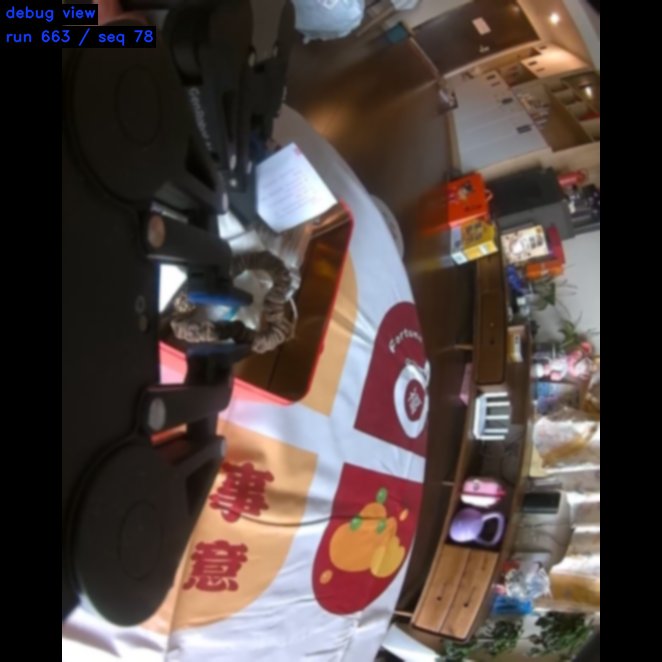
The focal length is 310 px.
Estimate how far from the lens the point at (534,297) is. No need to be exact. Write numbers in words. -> Six feet
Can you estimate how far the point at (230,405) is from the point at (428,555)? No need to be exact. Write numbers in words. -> Five feet
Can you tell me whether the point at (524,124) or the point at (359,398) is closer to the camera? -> The point at (359,398)
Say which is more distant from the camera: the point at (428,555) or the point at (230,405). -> The point at (428,555)
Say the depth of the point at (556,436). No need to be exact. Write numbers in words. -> Four feet
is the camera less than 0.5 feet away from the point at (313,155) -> No
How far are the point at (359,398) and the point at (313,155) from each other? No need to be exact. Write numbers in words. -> One foot
